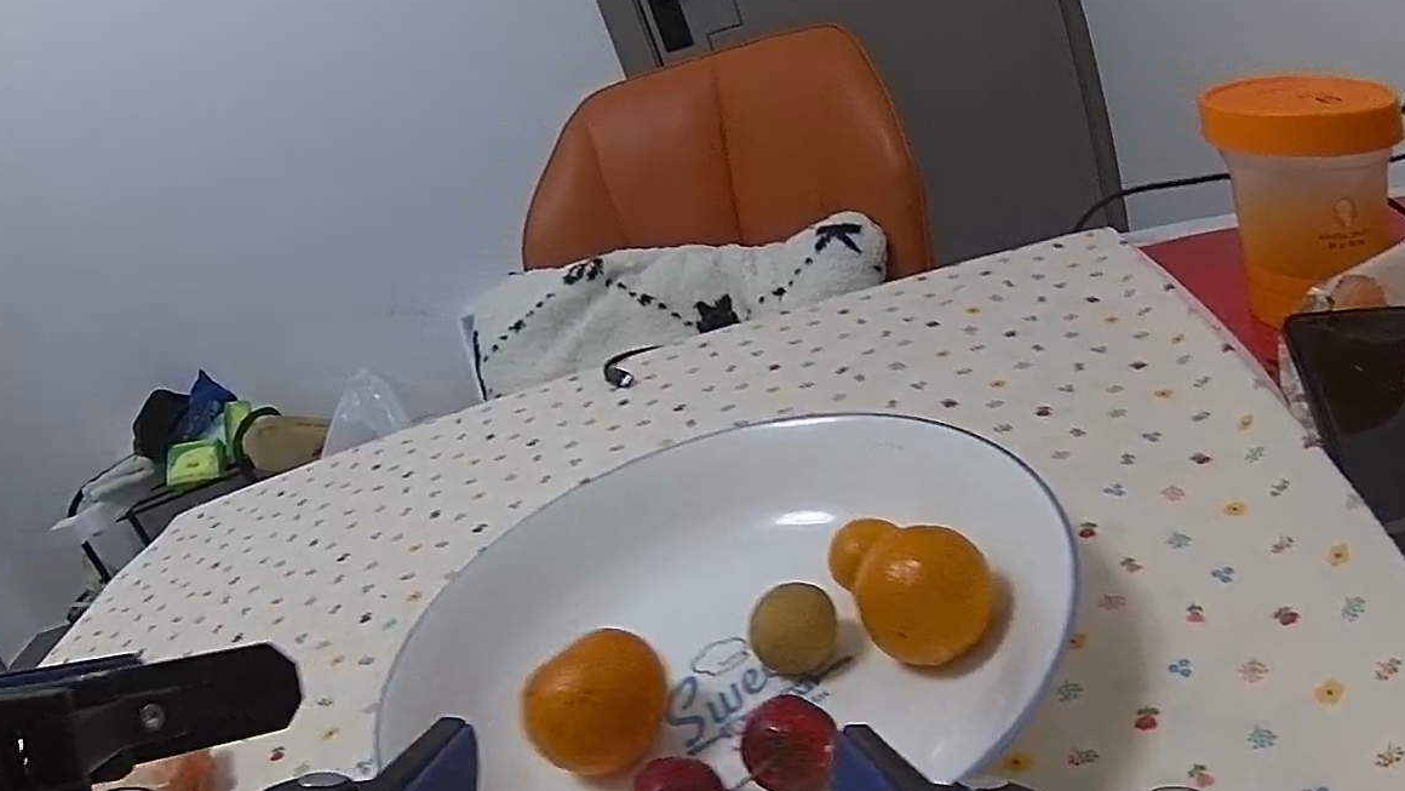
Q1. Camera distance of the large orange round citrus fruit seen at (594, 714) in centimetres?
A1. 23.2 centimeters

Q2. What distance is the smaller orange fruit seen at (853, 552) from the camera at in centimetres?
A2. 26.7 centimeters

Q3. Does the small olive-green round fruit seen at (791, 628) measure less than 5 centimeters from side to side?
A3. yes

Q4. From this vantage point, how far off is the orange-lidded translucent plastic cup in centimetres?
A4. 29.0 centimeters

